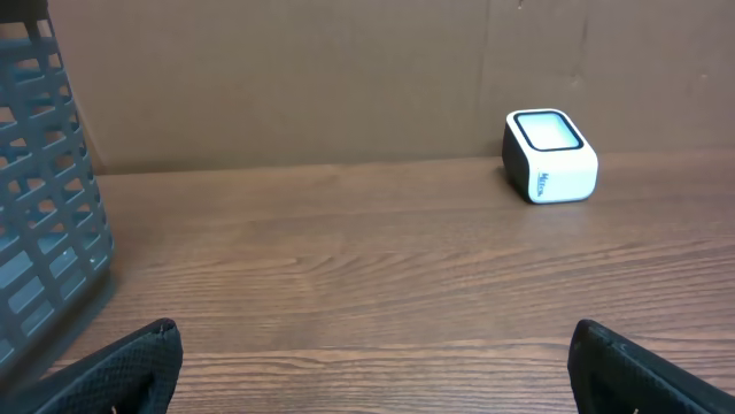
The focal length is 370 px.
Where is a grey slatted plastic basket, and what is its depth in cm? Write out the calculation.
Location: (54, 228)
Edge pixels: (56, 44), (56, 357)
Size in the image = 357 − 44 = 313 px
True size ≈ 24.5 cm
Depth = focal length × true size ÷ size in the image = 370 × 24.5 ÷ 313 = 29.0 cm
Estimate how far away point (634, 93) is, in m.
0.579
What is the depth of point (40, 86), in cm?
26.6
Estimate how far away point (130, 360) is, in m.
0.072
